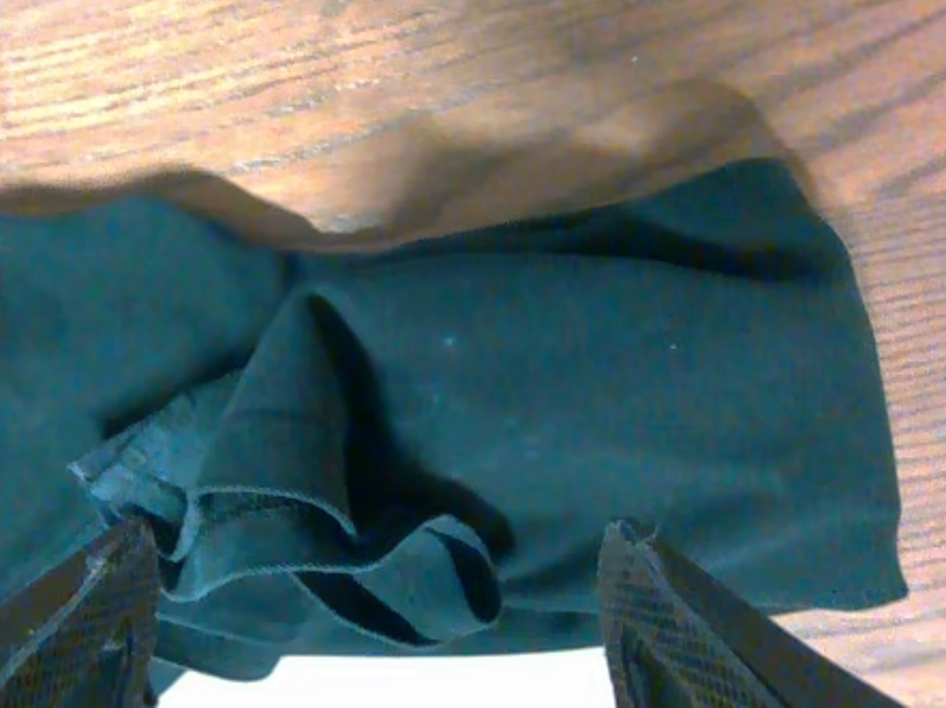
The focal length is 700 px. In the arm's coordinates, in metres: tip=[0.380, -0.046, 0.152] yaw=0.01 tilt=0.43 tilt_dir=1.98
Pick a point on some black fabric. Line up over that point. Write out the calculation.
Black fabric: pixel (379, 422)
Going straight down, the gripper lands at: (445, 420)
Offset right in the image ≈ -0.021 m
Offset up in the image ≈ -0.002 m
Image right, in the arm's axes = (cos(yaw), sin(yaw)) = (cos(0.01), sin(0.01)) = (1.000, 0.010)
Image up, in the arm's axes = (-sin(yaw), cos(yaw)) = (-0.010, 1.000)
Move = offset right × image right + offset up × image up = -0.021 × (1.000, 0.010) + (-0.002) × (-0.010, 1.000) = (-0.021, -0.002) m
Goal = tip + move = (0.380, -0.046) + (-0.021, -0.002) = (0.359, -0.048) m
Distance to move = √((-0.021)² + (-0.002)²) = 0.021 m
Lined up before the move (within 0.02 m)? 0.021 ≥ 0.02, so no
